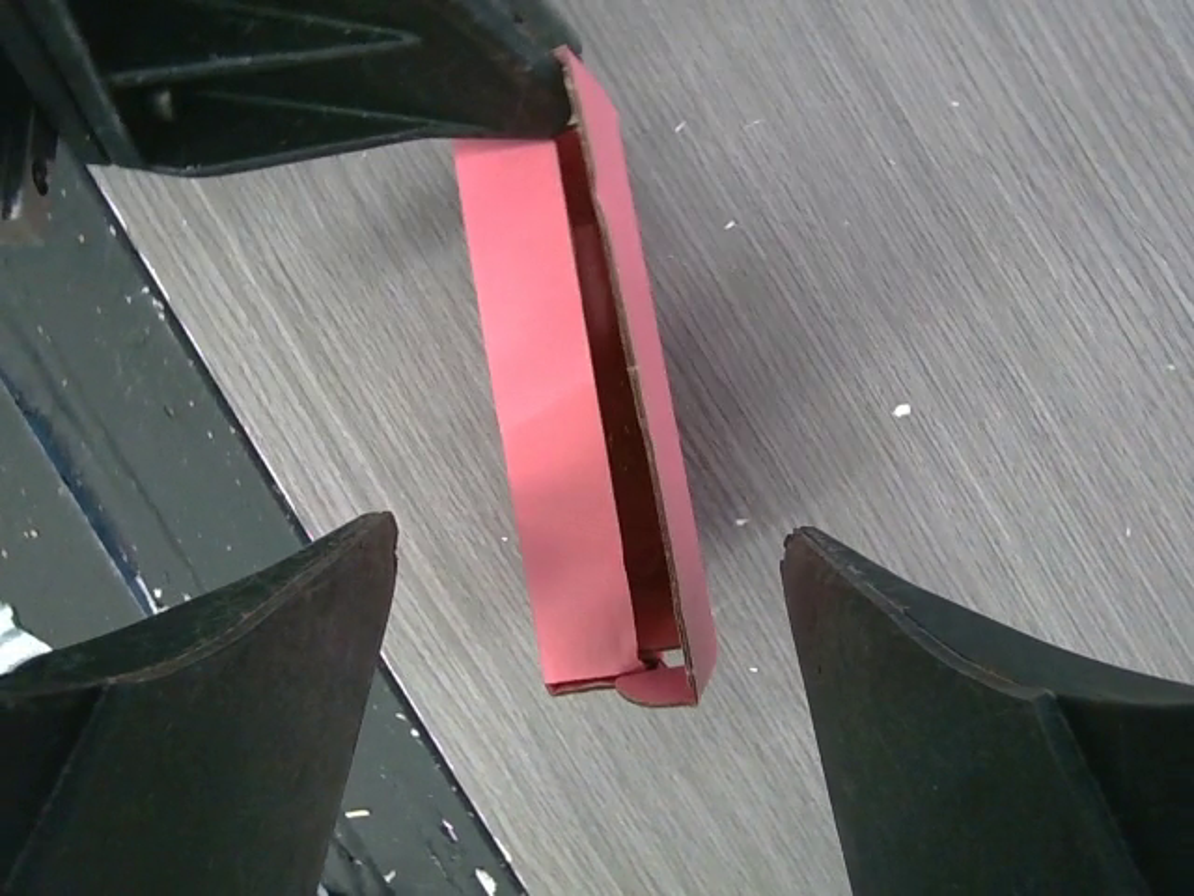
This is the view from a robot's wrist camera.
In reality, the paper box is 4 cm wide.
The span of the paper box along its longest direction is 12 cm.
